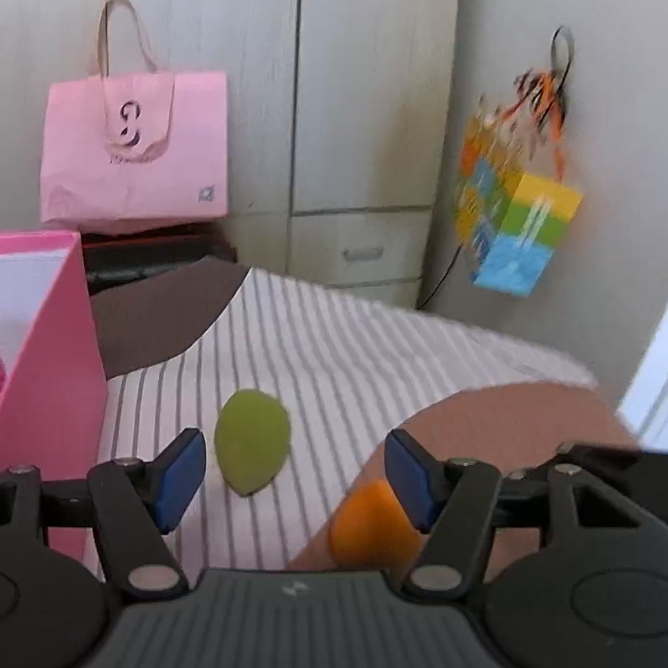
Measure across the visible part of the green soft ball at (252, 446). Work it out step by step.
Actual span ≈ 5.3 cm
Edges: (252, 389), (252, 494)
Span in the image = 494 − 389 = 105 px
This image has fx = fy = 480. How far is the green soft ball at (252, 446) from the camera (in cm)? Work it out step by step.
Depth = focal length × actual span / span in the image = 480 × 5.3 / 105 = 24.2 cm
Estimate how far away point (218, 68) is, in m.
0.780
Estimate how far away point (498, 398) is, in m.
0.308
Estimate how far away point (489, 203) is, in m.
0.665
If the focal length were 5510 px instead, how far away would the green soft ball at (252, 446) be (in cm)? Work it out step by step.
Depth = focal length × actual span / span in the image = 5510 × 5.3 / 105 = 278.1 cm
